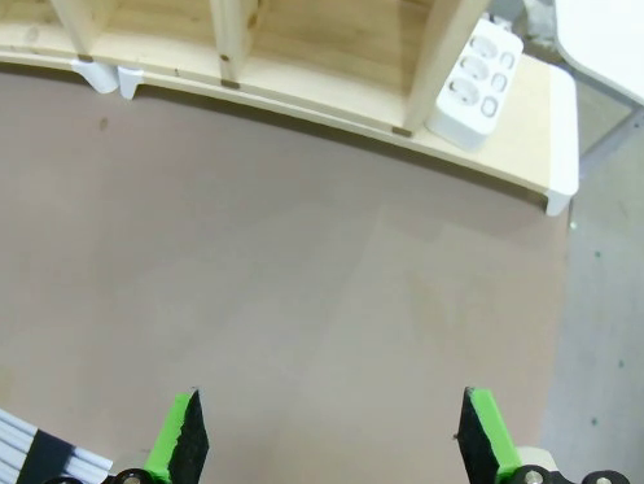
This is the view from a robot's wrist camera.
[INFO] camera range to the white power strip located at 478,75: 48.5 centimeters
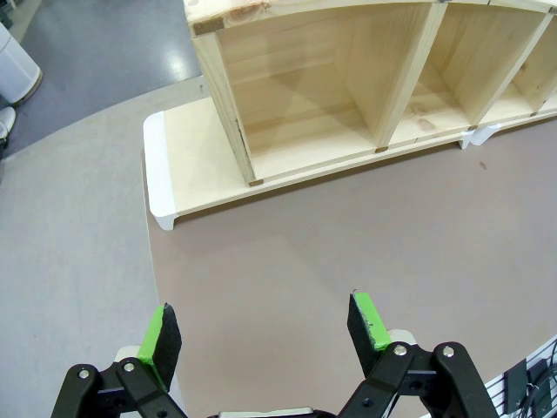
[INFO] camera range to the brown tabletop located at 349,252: 46.6 centimeters
